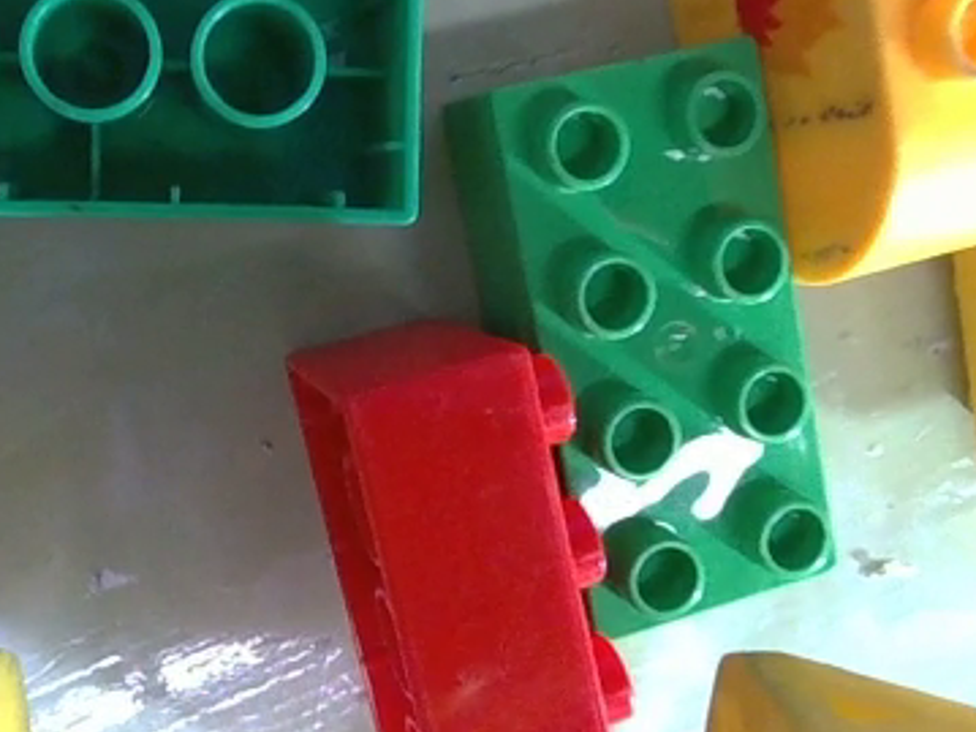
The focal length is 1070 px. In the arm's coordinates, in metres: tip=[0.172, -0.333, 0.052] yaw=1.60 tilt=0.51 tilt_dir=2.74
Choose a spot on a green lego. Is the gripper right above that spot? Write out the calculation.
Green lego: at (621, 208)
Going straight down, the gripper lands at: (305, 539)
Gap right in the picture ≈ 0.032 m
Gap up in the picture ≈ 0.039 m
Picture right, in the arm's axes = (cos(yaw), sin(yaw)) = (cos(1.60), sin(1.60)) = (-0.029, 1.000)
Picture up, in the arm's axes = (-sin(yaw), cos(yaw)) = (-1.000, -0.029)
Move = gap right × picture right + gap up × picture up = 0.032 × (-0.029, 1.000) + 0.039 × (-1.000, -0.029) = (-0.040, 0.031) m
Goal = tip + move = (0.172, -0.333) + (-0.040, 0.031) = (0.132, -0.302) m
Length of the move = √((-0.040)² + 0.031²) = 0.051 m
Lined up (within 0.02 m)? 0.051 ≥ 0.02, so no
